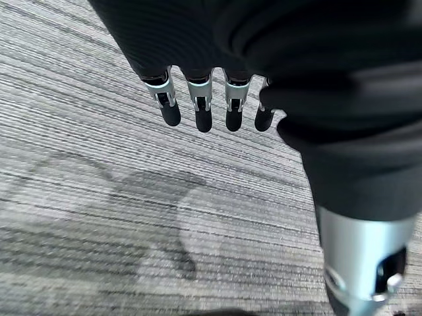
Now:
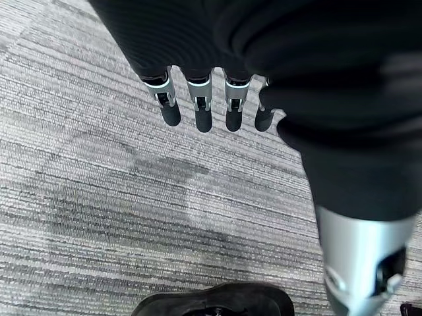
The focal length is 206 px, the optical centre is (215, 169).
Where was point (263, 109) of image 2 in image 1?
on the gripper
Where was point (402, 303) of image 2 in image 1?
[394, 314]
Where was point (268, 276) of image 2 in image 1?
[239, 298]
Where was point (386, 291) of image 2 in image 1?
on the gripper
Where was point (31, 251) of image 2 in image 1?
out of view
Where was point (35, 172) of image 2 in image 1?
out of view
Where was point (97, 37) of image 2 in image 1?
[26, 32]
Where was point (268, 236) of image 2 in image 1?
[236, 248]
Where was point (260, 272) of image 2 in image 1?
[228, 294]
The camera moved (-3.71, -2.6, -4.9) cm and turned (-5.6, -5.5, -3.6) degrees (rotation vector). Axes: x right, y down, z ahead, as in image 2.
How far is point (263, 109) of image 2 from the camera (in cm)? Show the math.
In image 1: it moves with the camera, so can't triangulate
Depth ≈ 16.9 cm
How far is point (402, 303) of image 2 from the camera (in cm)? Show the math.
In image 1: (394, 314)
Lens distortion: small
Corrected for the turn = (394, 314) rotated by (5.6, 5.5, 3.6) degrees = (408, 308)
Shift in x = 408 − 402 = 6 px, too small to triangulate
Depth ≈ 42.1 cm
